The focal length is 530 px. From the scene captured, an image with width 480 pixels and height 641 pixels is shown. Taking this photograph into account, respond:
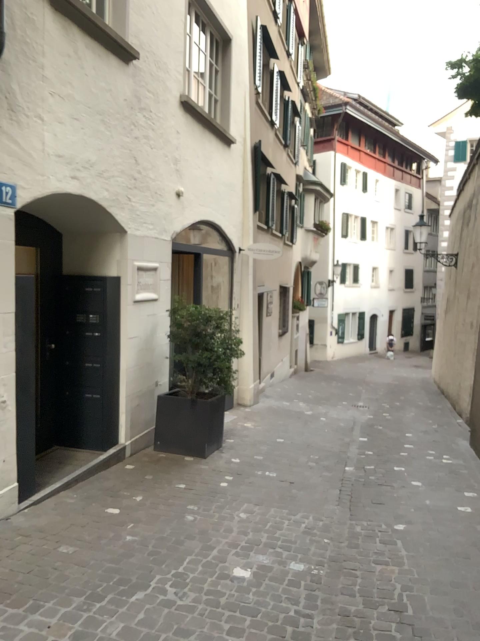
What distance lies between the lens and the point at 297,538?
3.71 meters

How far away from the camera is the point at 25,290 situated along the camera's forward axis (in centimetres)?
389

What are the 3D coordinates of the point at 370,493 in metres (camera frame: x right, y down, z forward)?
(1.12, 1.52, 4.65)

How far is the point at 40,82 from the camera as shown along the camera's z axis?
3865 mm

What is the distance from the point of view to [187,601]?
9.27 ft

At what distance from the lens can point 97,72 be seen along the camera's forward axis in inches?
182

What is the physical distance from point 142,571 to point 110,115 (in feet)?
12.5

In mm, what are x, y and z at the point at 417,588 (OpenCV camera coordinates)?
(1018, 1555, 3084)

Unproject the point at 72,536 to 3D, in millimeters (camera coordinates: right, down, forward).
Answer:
(-1095, 1409, 3473)

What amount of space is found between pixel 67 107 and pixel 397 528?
13.4 feet

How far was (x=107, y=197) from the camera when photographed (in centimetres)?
489

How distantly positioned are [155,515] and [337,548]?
52.1 inches

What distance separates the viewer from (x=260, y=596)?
2943 millimetres

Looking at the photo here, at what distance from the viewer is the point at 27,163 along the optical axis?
3.78 metres

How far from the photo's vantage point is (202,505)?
4.18 meters

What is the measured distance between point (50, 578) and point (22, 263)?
6.93 ft
